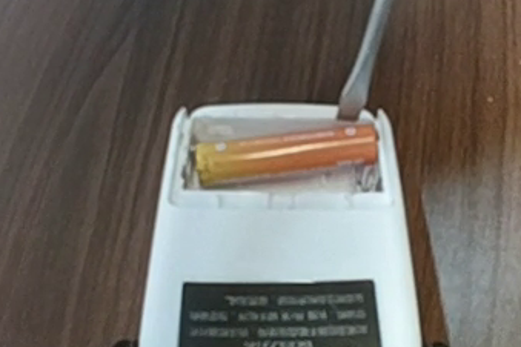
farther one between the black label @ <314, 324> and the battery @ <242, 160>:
The battery
